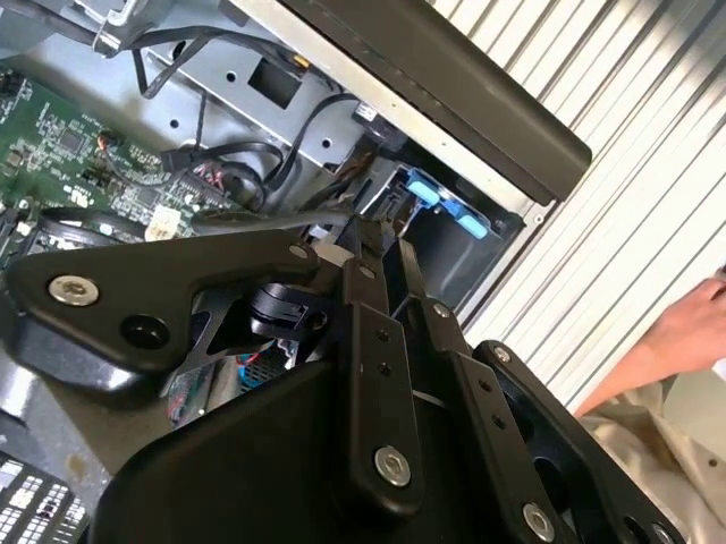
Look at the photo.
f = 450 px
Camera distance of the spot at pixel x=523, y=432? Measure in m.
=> 0.104 m.
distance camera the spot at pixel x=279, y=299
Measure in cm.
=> 10.4 cm.
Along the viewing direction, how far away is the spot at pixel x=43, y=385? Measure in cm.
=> 6.1 cm.
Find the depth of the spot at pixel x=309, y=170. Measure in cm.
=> 34.9 cm.
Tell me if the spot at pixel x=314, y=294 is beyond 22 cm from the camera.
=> No.
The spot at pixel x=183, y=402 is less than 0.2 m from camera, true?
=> No.
